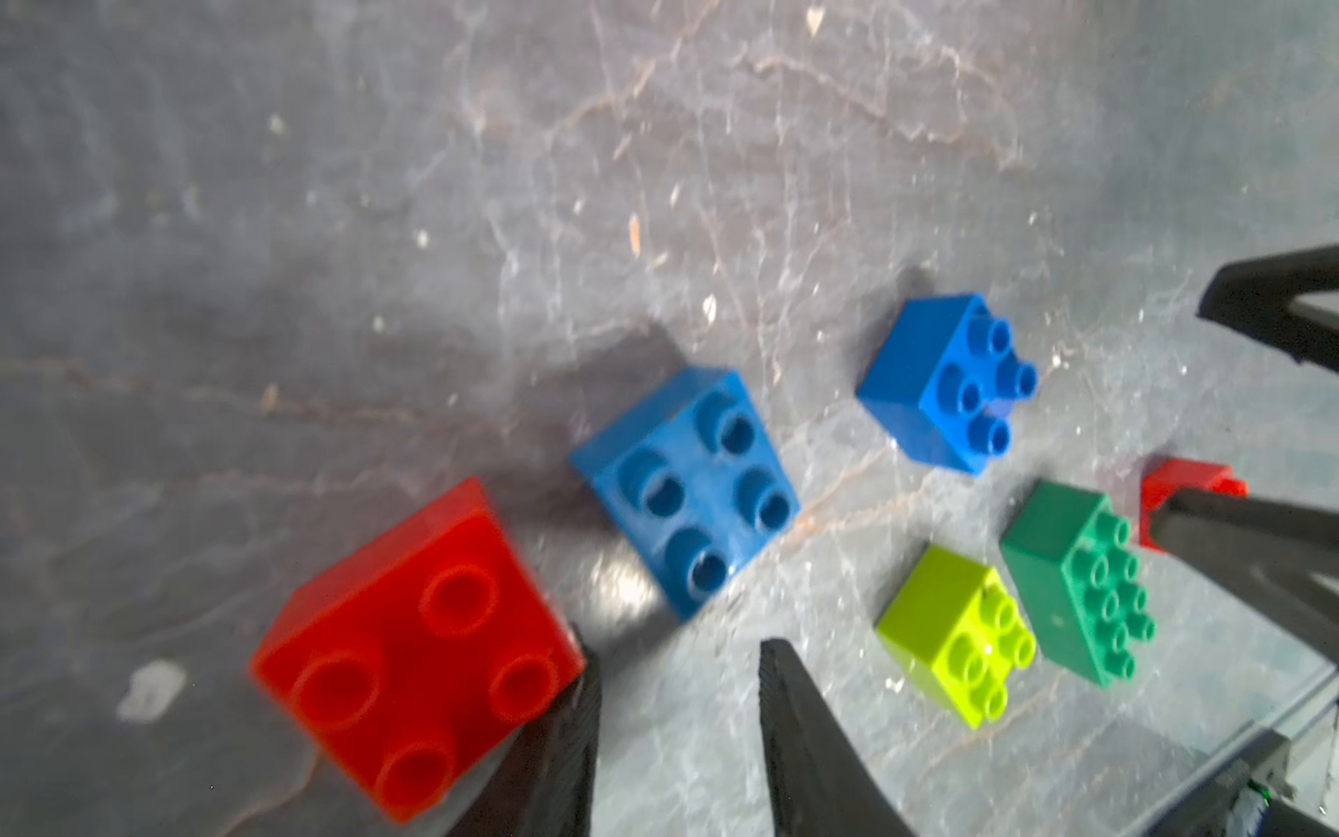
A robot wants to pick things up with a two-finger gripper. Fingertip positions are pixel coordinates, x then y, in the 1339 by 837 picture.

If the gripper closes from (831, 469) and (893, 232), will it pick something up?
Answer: No

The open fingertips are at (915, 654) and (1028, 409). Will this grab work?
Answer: No

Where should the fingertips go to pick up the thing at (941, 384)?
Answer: [[907, 492], [960, 278]]

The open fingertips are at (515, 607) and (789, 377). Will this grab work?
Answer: No

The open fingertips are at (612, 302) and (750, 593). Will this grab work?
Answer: Yes

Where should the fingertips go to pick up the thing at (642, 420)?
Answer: [[626, 291], [703, 638]]

